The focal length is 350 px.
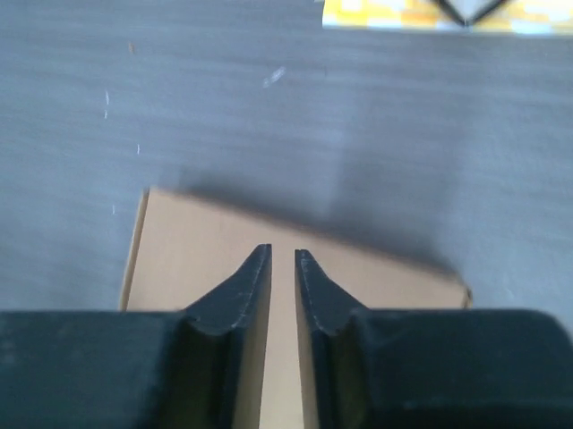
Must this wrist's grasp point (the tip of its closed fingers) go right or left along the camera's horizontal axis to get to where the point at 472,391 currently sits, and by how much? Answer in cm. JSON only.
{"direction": "right", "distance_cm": 1.9}

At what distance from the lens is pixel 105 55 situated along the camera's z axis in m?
0.364

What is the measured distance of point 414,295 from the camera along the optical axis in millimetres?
230

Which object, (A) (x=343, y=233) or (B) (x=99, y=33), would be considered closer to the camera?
(A) (x=343, y=233)

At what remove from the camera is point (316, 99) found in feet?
0.990

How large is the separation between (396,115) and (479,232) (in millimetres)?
113

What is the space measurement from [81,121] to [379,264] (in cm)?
34.9

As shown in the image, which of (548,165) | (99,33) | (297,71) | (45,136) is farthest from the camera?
(45,136)

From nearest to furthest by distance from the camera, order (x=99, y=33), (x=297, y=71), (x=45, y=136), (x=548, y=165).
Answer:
(x=548, y=165)
(x=297, y=71)
(x=99, y=33)
(x=45, y=136)

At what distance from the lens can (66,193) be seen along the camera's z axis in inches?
15.51

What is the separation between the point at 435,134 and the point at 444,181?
0.125 ft

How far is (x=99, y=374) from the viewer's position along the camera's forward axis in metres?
0.031

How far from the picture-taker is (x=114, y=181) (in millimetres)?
373

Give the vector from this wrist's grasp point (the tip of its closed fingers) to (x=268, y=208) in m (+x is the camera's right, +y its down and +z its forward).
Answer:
(-0.015, -0.023, 0.172)

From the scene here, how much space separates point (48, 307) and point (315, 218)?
346mm

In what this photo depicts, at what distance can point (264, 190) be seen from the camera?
322 mm

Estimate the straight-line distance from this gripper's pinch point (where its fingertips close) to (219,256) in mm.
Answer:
132

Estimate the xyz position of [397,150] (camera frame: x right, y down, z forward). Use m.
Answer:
(0.090, -0.052, 0.285)

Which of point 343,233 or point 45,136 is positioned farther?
point 45,136

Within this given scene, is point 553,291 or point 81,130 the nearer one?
point 553,291

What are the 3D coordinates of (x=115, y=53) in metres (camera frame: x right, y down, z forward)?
(-0.179, -0.167, 0.360)

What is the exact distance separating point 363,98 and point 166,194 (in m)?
0.180

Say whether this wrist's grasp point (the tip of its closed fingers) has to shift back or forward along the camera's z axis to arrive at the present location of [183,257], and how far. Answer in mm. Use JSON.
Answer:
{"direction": "forward", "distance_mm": 131}

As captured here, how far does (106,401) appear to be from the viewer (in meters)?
0.029

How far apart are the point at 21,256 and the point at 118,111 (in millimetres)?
225

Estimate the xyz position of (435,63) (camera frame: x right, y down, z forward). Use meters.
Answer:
(0.115, -0.118, 0.271)

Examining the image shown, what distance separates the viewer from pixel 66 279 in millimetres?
404
